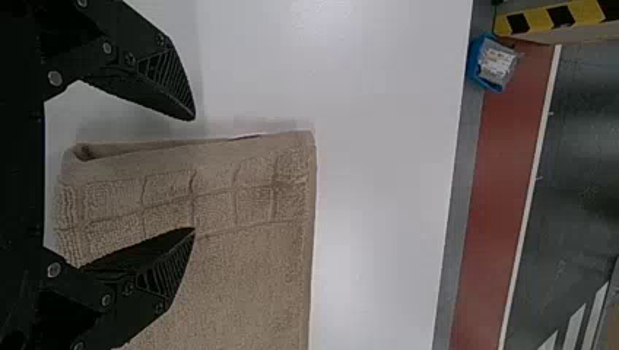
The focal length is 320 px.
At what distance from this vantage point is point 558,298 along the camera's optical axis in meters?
3.650

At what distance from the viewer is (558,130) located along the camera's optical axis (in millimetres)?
2616

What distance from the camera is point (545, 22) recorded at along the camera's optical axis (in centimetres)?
157.1

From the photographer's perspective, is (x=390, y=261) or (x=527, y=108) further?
(x=527, y=108)

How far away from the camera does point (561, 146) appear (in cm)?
273.4

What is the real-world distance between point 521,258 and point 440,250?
117.80 inches

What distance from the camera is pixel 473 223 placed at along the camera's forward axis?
7.014 feet

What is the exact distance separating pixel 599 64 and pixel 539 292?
7.407ft

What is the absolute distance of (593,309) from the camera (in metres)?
4.669

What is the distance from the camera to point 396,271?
14.39 inches

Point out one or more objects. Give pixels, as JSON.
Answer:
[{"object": "towel", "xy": [248, 269]}]

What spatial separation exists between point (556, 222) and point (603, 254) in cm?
227.6

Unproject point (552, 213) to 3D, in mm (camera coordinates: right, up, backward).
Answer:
(2302, -379, -2965)

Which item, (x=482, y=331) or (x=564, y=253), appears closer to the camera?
(x=482, y=331)

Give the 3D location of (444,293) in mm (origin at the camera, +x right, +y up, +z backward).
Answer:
(902, -805, -2103)

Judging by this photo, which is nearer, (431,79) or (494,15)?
(431,79)

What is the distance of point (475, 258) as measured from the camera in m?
2.259

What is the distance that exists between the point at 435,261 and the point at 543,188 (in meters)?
2.969
